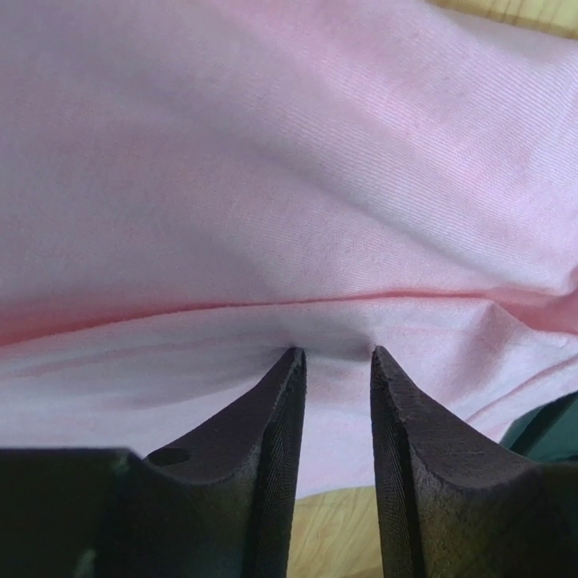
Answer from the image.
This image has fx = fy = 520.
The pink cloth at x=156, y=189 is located seven centimetres from the end effector's fingertips.
